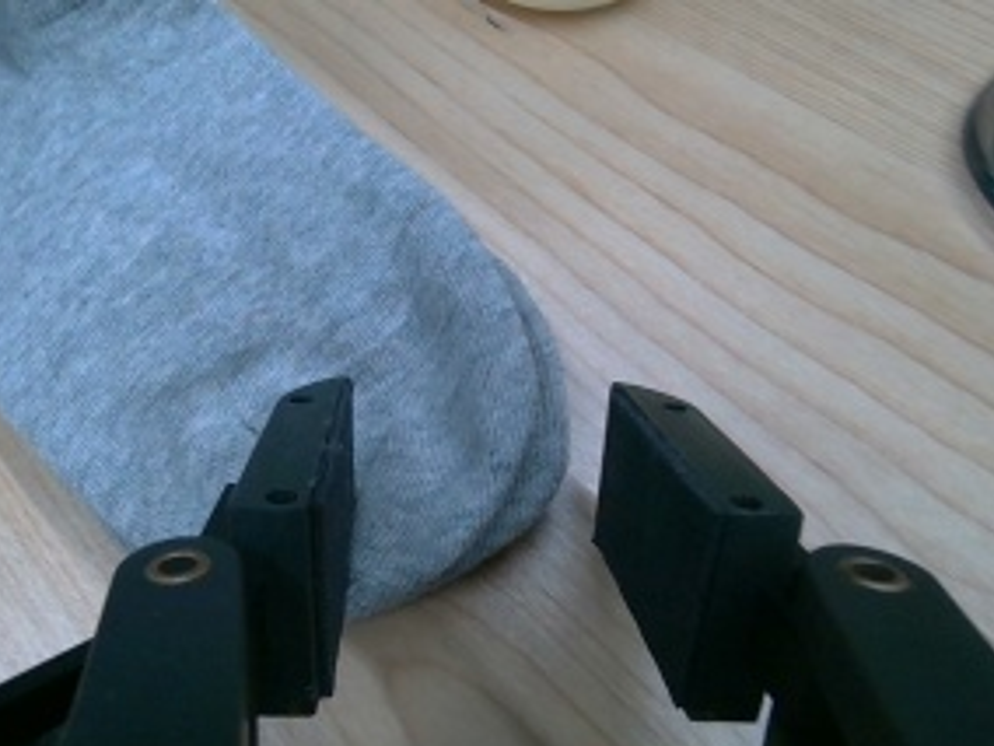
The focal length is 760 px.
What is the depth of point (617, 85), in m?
0.153
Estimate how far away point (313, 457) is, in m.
0.078
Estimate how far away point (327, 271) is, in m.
0.111
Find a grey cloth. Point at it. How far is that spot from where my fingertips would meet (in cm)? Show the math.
Where the fingertips would meet: at (479, 464), depth ≈ 11.2 cm
Grey cloth: at (159, 250), depth ≈ 11.7 cm
Ahead = object depth − fingertip depth = 11.7 − 11.2 = 0.5 cm
Right of the fingertips ≈ -4.9 cm
Down from the fingertips ≈ -3.3 cm
Distance = √(ahead² + right² + down²) = √(0.5² + (-4.9)² + (-3.3)²) = 5.9 cm
